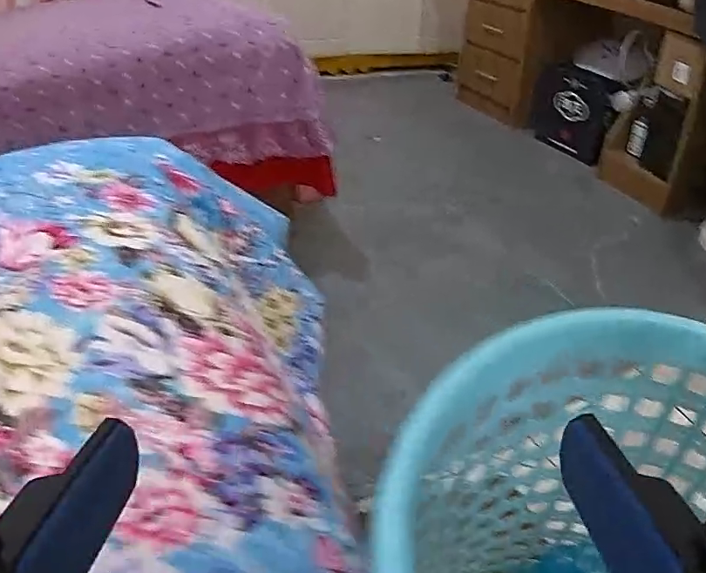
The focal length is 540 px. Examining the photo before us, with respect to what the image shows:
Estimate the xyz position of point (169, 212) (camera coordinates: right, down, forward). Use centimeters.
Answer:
(-11.6, -4.7, 32.7)

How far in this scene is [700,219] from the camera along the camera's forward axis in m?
1.47

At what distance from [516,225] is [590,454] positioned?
52.37 inches

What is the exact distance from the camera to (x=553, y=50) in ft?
5.95

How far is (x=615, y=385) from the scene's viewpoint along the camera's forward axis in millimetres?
264

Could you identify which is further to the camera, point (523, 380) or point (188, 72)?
point (188, 72)

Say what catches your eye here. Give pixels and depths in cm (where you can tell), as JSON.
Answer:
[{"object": "floral bed", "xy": [188, 331], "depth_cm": 23.5}, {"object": "light blue mesh basket", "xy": [433, 428]}, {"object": "wooden desk", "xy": [573, 26], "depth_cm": 176.5}]

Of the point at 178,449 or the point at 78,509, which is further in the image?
the point at 178,449

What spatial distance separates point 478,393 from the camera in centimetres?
22.1

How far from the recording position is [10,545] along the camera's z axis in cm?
6.4

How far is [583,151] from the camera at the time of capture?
68.52 inches

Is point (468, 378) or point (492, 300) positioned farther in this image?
point (492, 300)

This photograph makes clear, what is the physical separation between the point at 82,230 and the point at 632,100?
1.76 meters

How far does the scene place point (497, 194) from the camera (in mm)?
1497

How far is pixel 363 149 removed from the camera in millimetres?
1722

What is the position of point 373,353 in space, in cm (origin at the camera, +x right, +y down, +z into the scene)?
(3.6, 11.9, 94.9)

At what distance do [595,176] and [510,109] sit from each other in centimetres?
48.6

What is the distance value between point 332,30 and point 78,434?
2512 mm
